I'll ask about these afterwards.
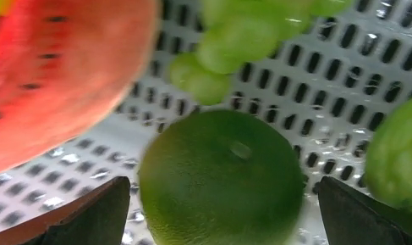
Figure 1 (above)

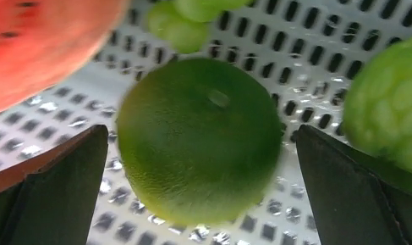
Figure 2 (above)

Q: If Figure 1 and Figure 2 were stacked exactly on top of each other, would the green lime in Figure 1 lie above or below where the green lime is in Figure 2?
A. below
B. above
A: A.
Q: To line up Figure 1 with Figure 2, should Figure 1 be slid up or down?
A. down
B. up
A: B.
